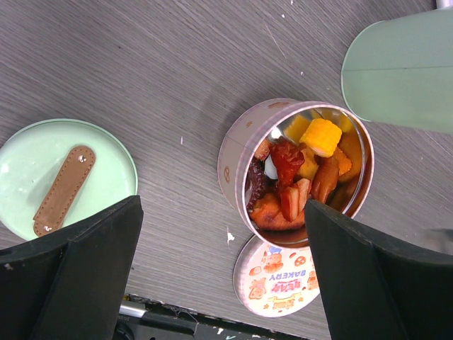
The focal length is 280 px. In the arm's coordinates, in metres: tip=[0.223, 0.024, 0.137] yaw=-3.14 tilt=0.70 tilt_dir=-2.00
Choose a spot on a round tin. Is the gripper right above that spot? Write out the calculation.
Round tin: pixel (274, 279)
Spot straight below the gripper: (180, 156)
Gap right in the picture ≈ 0.106 m
Gap up in the picture ≈ -0.152 m
Picture right, in the arm's axes = (cos(yaw), sin(yaw)) = (cos(-3.14), sin(-3.14)) = (-1.000, -0.002)
Picture up, in the arm's axes = (-sin(yaw), cos(yaw)) = (0.002, -1.000)
Move = gap right * picture right + gap up * picture up = 0.106 * (-1.000, -0.002) + (-0.152) * (0.002, -1.000) = (-0.106, 0.152) m
Target = tip + move = (0.223, 0.024) + (-0.106, 0.152) = (0.117, 0.176) m
Distance to move = sqrt((-0.106)^2 + 0.152^2) = 0.185 m
Lined up (within 0.02 m)? 0.185 >= 0.02, so no
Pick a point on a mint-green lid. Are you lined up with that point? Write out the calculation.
Mint-green lid: pixel (33, 155)
Spot straight below the gripper: (180, 156)
Gap right in the picture ≈ -0.113 m
Gap up in the picture ≈ 0.012 m
Picture right, in the arm's axes = (cos(yaw), sin(yaw)) = (cos(-3.14), sin(-3.14)) = (-1.000, -0.002)
Picture up, in the arm's axes = (-sin(yaw), cos(yaw)) = (0.002, -1.000)
Move = gap right * picture right + gap up * picture up = -0.113 * (-1.000, -0.002) + 0.012 * (0.002, -1.000) = (0.113, -0.012) m
Target = tip + move = (0.223, 0.024) + (0.113, -0.012) = (0.336, 0.012) m
Distance to move = sqrt(0.113^2 + (-0.012)^2) = 0.114 m
Lined up (within 0.02 m)? 0.114 >= 0.02, so no
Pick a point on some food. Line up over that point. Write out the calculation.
Food: pixel (321, 137)
Spot straight below the gripper: (180, 156)
Gap right in the picture ≈ 0.130 m
Gap up in the picture ≈ 0.019 m
Picture right, in the arm's axes = (cos(yaw), sin(yaw)) = (cos(-3.14), sin(-3.14)) = (-1.000, -0.002)
Picture up, in the arm's axes = (-sin(yaw), cos(yaw)) = (0.002, -1.000)
Move = gap right * picture right + gap up * picture up = 0.130 * (-1.000, -0.002) + 0.019 * (0.002, -1.000) = (-0.130, -0.019) m
Target = tip + move = (0.223, 0.024) + (-0.130, -0.019) = (0.093, 0.005) m
Distance to move = sqrt((-0.130)^2 + (-0.019)^2) = 0.131 m
Lined up to begin with (within 0.02 m)? 0.131 >= 0.02, so no
